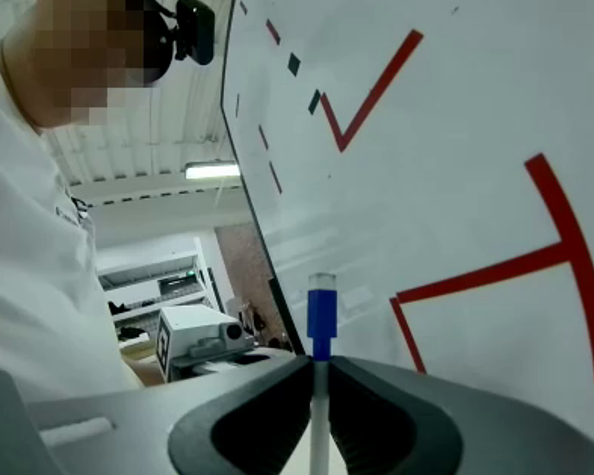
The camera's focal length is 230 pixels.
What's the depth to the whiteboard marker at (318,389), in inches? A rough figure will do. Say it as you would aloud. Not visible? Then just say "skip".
four inches

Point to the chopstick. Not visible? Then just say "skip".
skip

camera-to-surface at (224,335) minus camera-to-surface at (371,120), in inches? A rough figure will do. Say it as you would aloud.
three inches

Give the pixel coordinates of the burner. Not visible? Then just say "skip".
skip

